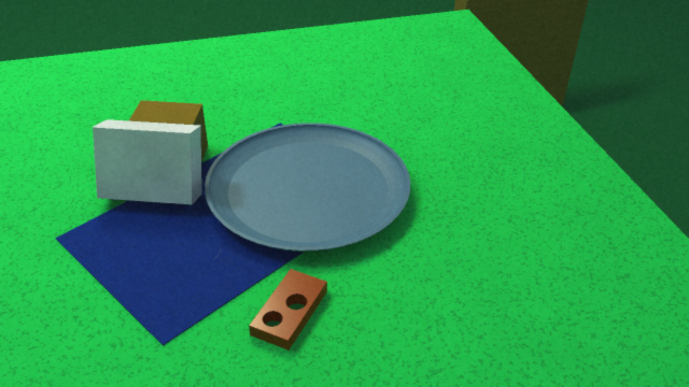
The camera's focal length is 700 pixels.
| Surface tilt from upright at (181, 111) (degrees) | 90 |
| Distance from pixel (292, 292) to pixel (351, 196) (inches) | 7.4 |
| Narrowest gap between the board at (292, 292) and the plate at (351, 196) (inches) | 1.0 |
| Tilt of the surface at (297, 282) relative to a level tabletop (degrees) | 0 |
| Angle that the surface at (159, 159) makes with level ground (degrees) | 68 |
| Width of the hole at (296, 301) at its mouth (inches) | 0.9 |
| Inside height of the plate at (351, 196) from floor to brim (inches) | 0.6 |
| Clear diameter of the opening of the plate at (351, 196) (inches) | 9.9 |
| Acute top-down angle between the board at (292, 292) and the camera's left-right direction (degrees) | 65 |
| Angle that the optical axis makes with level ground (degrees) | 39 |
